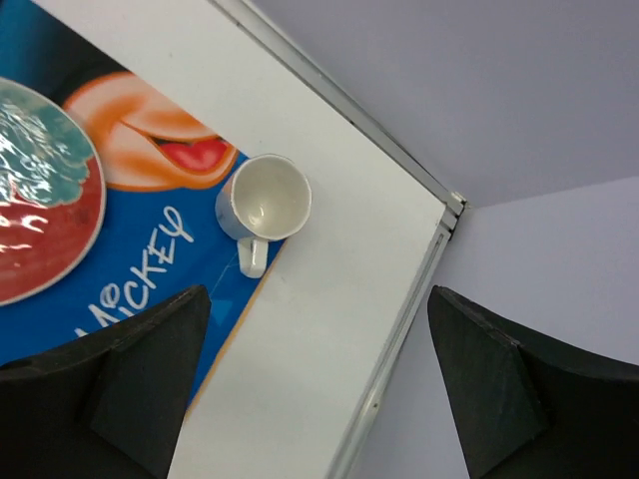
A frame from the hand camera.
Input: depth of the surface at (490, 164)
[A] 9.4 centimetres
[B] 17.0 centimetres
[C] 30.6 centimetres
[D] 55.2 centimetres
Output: D
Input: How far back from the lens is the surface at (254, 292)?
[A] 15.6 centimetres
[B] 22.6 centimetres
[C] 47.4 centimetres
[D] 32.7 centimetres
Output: C
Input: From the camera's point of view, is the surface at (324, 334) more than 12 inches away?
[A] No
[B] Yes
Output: B
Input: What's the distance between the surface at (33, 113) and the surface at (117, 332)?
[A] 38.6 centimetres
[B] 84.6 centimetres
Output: A
